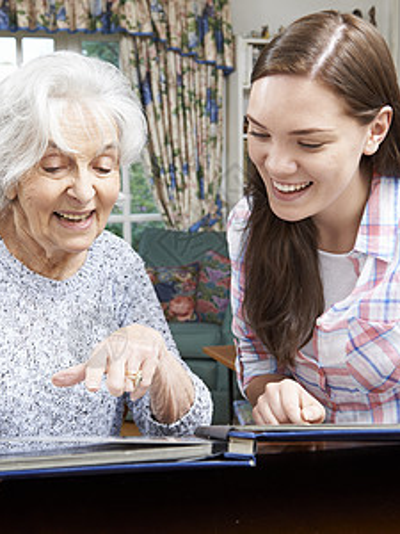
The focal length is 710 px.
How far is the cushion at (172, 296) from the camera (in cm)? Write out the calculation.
Opposite edges: (172, 266), (172, 321)
Physical span ≈ 31.8 cm
Span in the image = 321 - 266 = 55 px
Depth = focal length × physical span / span in the image = 710 × 31.8 / 55 = 410.5 cm
